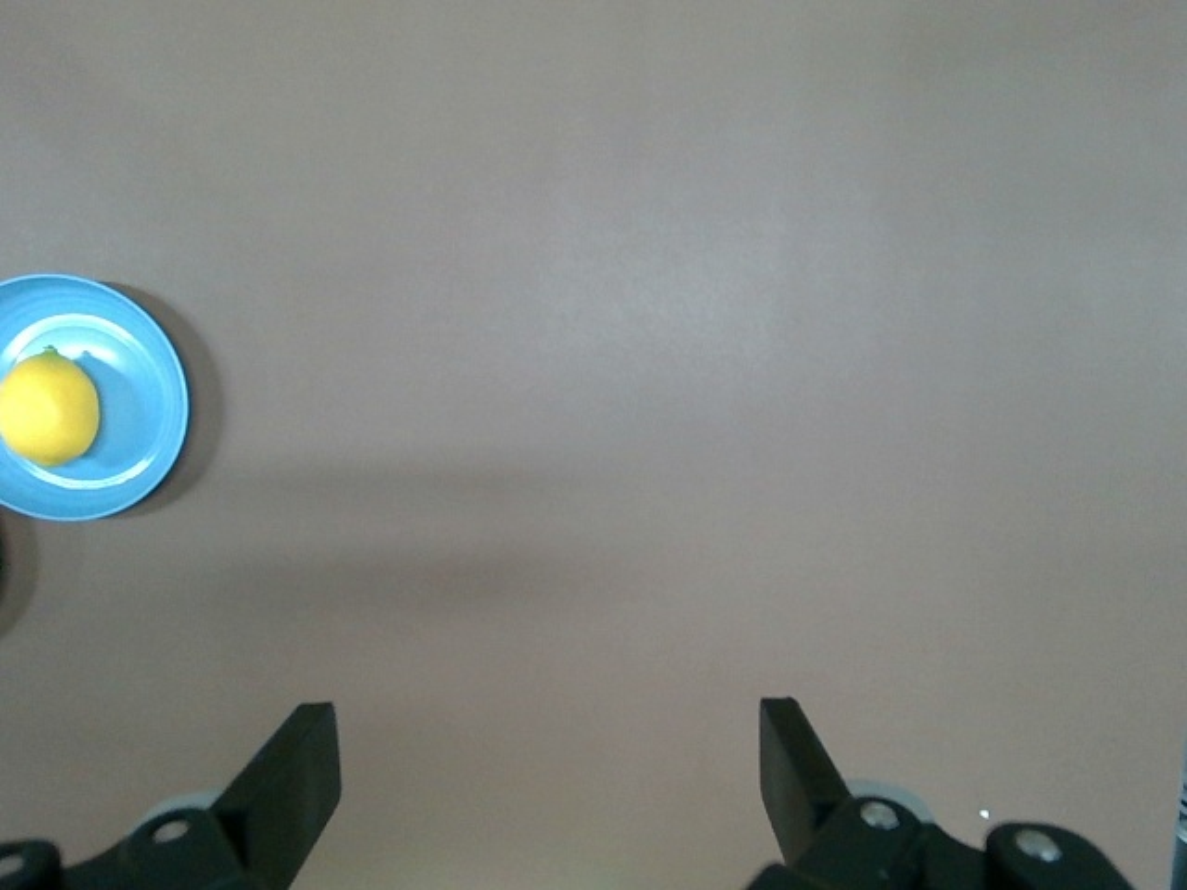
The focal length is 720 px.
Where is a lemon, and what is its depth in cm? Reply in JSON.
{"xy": [47, 410], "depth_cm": 54.1}
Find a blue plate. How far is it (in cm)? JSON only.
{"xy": [147, 436], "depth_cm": 59.9}
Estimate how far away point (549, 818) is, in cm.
65.4
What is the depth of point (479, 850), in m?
0.656
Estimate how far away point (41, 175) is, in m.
0.576
